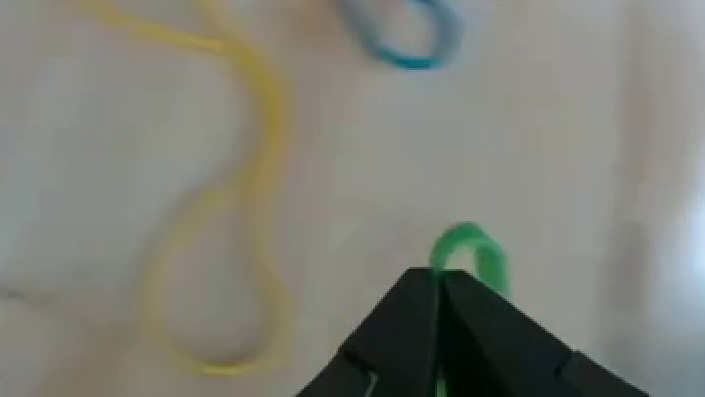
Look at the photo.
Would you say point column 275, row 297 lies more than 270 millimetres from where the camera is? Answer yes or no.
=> no
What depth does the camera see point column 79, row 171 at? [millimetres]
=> 165 millimetres
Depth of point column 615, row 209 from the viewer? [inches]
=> 8.8 inches
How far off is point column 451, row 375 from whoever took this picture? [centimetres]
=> 9.4 centimetres
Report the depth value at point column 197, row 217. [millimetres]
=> 172 millimetres
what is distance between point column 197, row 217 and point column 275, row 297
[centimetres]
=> 2.9 centimetres
